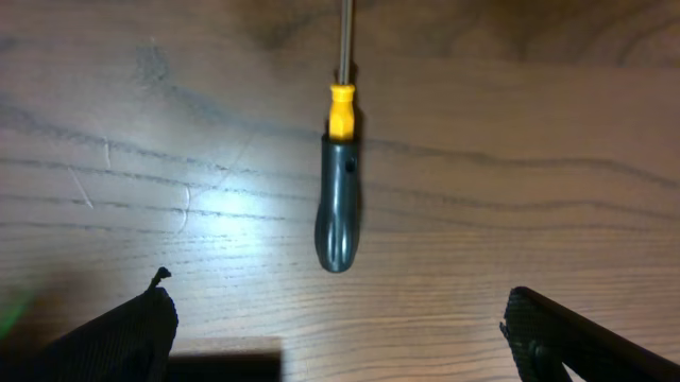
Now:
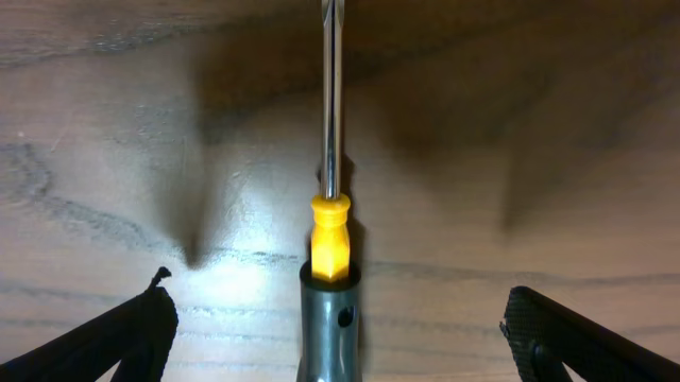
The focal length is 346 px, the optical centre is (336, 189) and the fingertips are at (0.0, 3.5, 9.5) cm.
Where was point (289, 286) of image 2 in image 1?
[312, 154]
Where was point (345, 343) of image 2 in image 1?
[349, 185]
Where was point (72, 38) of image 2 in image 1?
out of view
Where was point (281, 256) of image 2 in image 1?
[307, 131]
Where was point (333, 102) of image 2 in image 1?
[346, 10]
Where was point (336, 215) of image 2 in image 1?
[346, 94]
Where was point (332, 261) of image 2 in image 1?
[342, 124]
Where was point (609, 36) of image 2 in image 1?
out of view
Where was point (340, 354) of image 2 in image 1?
[346, 193]
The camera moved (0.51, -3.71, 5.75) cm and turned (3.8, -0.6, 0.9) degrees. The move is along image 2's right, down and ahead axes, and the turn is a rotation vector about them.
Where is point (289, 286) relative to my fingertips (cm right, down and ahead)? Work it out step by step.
Same point in image 1: (312, 154)
Lens distortion: small
Corrected for the turn = (312, 154) rotated by (-3.8, 0.6, -0.9) degrees = (315, 177)
Shift in y = 177 - 286 = -109 px
Pixels from centre = 177 - 189 = -12 px
Depth = (focal length × move down - pixels from centre × move ahead) / shift = (346 × (-3.71) - (-12) × 5.75) / (-109) = (-1283.66 - (-69)) / (-109) = -1214.66 / (-109) = 11.1 cm
Right of the camera = (x - centre x) × depth / focal length = (289 - 336) × 11.1 / 346 = -1.5 cm
Down from the camera = (y - centre y) × depth / focal length = (286 - 189) × 11.1 / 346 = 3.1 cm
Offset = (right, down, depth) - fingertips = (-1.5, 3.1, 11.1) - (0.0, 3.5, 9.5) = (-1.5, -0.4, 1.6) cm
Between the fingers? no
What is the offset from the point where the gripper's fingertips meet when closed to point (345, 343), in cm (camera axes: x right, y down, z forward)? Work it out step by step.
Same point in image 1: (349, 185)
Lens distortion: small
Corrected for the turn = (349, 185) rotated by (-3.8, 0.6, -0.9) degrees = (353, 208)
Shift in y = 208 - 343 = -135 px
Pixels from centre = 208 - 189 = 19 px
Depth = (focal length × move down - pixels from centre × move ahead) / shift = (346 × (-3.71) - 19 × 5.75) / (-135) = (-1283.66 - 109.25) / (-135) = -1392.91 / (-135) = 10.3 cm
Right of the camera = (x - centre x) × depth / focal length = (345 - 336) × 10.3 / 346 = 0.3 cm
Down from the camera = (y - centre y) × depth / focal length = (343 - 189) × 10.3 / 346 = 4.6 cm
Offset = (right, down, depth) - fingertips = (0.3, 4.6, 10.3) - (0.0, 3.5, 9.5) = (0.3, 1.1, 0.8) cm
Between the fingers? maybe
